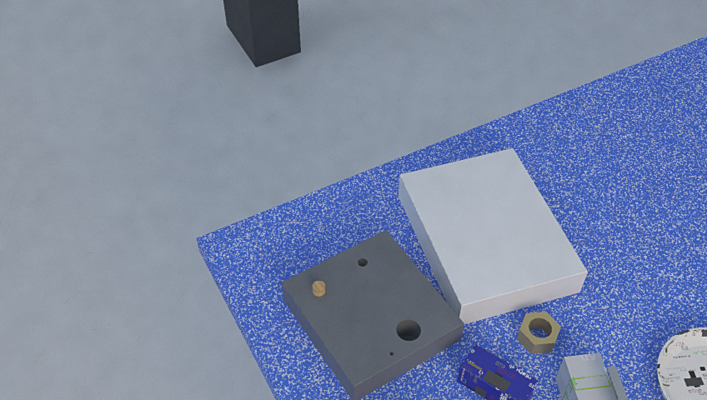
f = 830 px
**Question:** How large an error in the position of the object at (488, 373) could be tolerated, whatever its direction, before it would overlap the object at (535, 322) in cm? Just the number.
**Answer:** 4.1

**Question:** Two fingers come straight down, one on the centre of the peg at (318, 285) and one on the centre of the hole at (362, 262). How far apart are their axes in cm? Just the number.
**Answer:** 6.1

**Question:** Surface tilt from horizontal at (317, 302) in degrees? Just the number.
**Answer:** 0

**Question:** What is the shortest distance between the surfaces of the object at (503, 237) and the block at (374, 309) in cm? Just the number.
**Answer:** 0.7

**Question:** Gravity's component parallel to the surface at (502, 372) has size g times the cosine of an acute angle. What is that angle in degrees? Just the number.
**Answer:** 90

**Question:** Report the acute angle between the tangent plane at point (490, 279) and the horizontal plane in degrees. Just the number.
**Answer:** 0

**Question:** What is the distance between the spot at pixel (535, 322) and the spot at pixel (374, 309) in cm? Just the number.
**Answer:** 17.5

